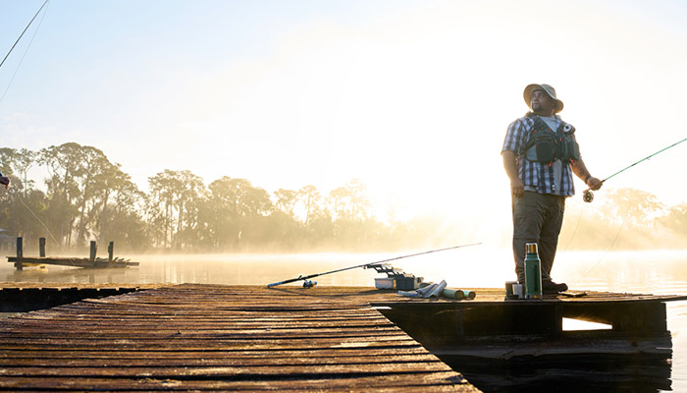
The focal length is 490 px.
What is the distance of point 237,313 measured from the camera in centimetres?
412

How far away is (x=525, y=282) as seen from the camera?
5.48 metres

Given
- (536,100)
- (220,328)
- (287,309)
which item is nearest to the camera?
(220,328)

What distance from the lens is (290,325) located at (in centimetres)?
348

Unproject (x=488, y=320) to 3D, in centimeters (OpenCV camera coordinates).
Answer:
(168, 144, 567)

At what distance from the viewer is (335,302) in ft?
16.4

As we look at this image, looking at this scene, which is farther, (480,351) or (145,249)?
(145,249)

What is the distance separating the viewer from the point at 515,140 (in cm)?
595

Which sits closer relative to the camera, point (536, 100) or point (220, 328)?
point (220, 328)

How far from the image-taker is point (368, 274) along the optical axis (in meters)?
26.5

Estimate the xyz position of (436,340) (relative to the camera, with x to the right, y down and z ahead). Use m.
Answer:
(1.05, 1.63, 5.53)

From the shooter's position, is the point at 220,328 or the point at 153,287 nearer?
the point at 220,328

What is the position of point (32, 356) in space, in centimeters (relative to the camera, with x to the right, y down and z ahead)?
(-158, 81, 248)

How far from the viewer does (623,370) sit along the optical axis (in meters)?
5.12

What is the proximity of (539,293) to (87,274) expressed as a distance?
29.5 meters

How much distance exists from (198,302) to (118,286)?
3407 mm

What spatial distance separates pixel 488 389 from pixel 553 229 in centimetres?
225

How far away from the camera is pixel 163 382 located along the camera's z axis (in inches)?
80.2

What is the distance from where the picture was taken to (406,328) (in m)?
5.57

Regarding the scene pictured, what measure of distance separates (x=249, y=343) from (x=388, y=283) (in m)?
4.29

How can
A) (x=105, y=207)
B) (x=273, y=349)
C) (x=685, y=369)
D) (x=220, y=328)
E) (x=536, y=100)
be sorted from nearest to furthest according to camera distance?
(x=273, y=349) < (x=220, y=328) < (x=685, y=369) < (x=536, y=100) < (x=105, y=207)

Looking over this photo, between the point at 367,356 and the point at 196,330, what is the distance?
4.49 ft

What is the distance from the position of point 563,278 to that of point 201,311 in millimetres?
20538
